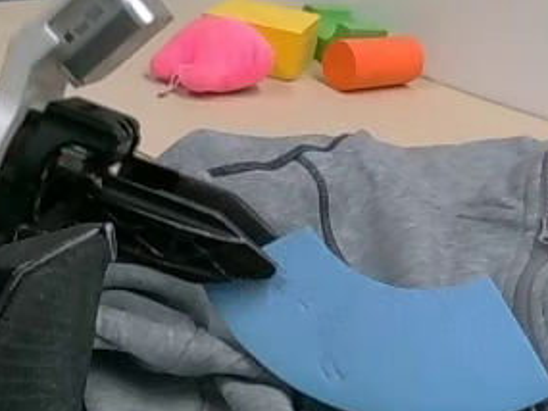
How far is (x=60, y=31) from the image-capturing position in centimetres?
26.9

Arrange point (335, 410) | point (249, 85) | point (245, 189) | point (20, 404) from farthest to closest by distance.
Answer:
1. point (249, 85)
2. point (245, 189)
3. point (335, 410)
4. point (20, 404)

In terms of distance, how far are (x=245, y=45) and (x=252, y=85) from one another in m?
0.036

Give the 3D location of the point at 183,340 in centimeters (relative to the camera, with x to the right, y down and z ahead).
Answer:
(-3.3, 5.0, 28.2)

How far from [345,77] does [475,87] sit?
0.146 m

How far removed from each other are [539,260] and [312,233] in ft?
0.400

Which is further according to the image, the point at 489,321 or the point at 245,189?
the point at 245,189

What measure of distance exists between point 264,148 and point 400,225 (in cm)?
8.8

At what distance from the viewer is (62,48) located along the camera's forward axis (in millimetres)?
272

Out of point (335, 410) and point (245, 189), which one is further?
point (245, 189)

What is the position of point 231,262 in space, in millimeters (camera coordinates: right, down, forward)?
(-15, 21, 291)

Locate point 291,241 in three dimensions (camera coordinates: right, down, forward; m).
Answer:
(0.008, 0.014, 0.314)

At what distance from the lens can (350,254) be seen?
1.284 feet

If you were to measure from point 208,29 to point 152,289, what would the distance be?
0.398 m

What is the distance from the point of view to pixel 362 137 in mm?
459

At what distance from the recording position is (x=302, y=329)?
0.942 feet

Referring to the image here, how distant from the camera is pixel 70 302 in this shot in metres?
0.087

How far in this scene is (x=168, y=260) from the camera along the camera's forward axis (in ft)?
0.951

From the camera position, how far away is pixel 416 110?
69.6 cm

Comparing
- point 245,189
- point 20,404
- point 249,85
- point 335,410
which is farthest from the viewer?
point 249,85

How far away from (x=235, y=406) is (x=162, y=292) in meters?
0.065

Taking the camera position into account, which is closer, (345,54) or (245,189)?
(245,189)

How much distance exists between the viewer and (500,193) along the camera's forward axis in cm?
41.2
